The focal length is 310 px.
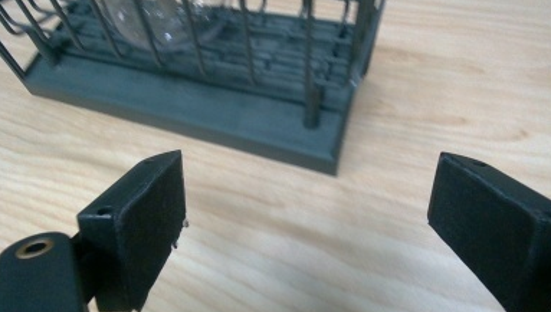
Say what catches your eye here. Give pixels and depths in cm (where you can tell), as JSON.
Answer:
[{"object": "basket", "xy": [189, 115], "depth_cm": 18.7}, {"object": "glass jar", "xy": [163, 15]}]

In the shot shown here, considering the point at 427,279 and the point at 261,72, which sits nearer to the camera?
the point at 427,279

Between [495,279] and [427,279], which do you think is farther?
[427,279]

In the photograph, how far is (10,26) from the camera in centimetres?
21.1

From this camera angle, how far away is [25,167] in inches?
7.29

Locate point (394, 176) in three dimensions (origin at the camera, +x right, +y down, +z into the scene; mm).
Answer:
(66, 11, 172)

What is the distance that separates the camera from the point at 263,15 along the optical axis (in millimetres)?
206

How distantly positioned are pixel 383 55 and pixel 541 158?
12.5 centimetres

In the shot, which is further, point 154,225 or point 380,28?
point 380,28

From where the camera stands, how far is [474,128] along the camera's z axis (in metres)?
0.192

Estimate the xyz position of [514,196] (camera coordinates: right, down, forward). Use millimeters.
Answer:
(53, 9, 68)

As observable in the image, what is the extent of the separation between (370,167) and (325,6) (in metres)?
0.194

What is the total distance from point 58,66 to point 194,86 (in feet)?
0.357

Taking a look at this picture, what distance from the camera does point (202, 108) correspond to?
188 millimetres

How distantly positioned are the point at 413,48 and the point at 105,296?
10.33 inches

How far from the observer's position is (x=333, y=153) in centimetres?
16.4

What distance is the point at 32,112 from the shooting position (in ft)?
0.710

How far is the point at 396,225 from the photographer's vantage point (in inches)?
6.05
